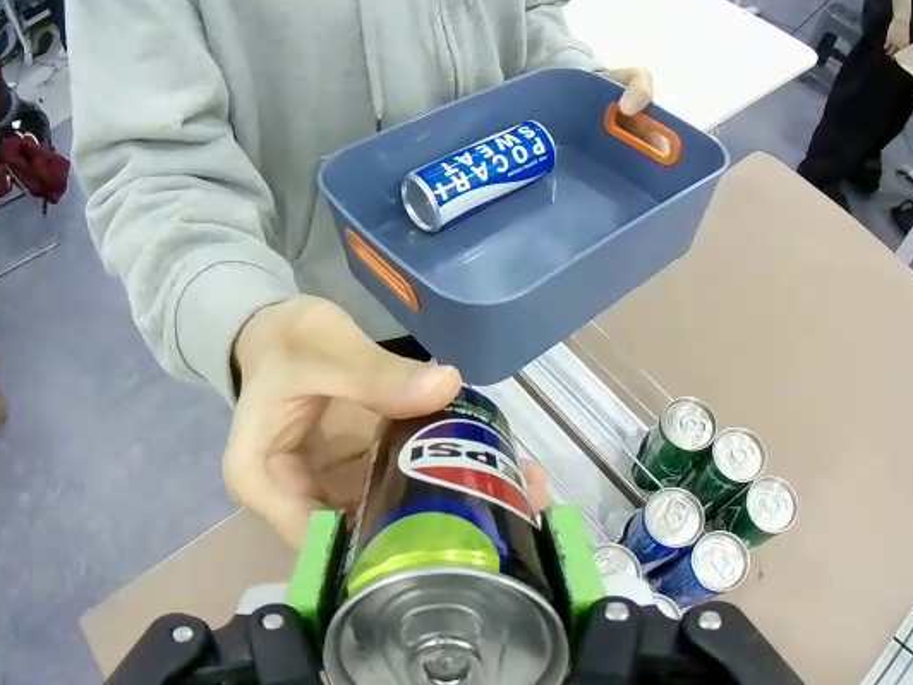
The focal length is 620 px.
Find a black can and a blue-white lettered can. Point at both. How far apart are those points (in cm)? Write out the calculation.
Black can: at (452, 624), depth ≈ 10.6 cm
Blue-white lettered can: at (479, 172), depth ≈ 48.1 cm
Difference across the image ≈ 19.2 cm
Depth difference = 48.1 − 10.6 = 37.5 cm
Straight-line distance = √(difference across the image² + depth difference²) = √(19.2² + 37.5²) = 42.1 cm
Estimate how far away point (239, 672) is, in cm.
9.3
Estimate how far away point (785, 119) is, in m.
2.354
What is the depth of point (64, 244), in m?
2.067
